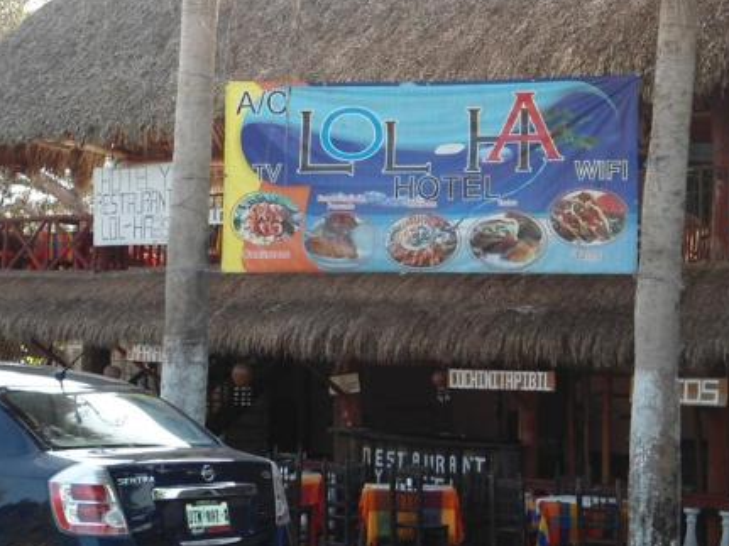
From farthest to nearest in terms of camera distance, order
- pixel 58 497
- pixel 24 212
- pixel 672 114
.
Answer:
1. pixel 24 212
2. pixel 672 114
3. pixel 58 497

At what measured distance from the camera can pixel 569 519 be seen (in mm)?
12238

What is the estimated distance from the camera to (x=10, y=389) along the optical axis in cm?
733

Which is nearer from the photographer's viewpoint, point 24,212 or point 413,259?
point 413,259

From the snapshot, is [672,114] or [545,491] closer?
[672,114]

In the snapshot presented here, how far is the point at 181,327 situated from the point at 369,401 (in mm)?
7551

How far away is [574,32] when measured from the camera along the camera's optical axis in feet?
44.6

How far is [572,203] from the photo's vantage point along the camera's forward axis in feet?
42.3

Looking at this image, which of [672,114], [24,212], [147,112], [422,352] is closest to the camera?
[672,114]

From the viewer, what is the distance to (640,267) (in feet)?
36.3

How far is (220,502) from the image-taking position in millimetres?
7085

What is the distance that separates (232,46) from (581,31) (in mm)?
4669

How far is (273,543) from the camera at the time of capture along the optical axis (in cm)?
737

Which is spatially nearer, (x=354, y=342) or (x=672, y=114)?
(x=672, y=114)

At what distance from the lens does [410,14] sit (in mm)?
15451

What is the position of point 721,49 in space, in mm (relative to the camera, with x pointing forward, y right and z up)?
(12410, 3091, 1933)

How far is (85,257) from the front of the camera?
17604mm

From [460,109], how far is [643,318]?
3387mm

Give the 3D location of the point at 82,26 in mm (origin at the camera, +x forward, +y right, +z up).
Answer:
(19072, -3720, 3255)

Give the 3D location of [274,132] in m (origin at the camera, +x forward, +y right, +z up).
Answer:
(14.35, -0.89, 1.39)

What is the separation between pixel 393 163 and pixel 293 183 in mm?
1115

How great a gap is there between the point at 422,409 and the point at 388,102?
20.2 ft

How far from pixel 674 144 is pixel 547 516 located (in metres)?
3.36
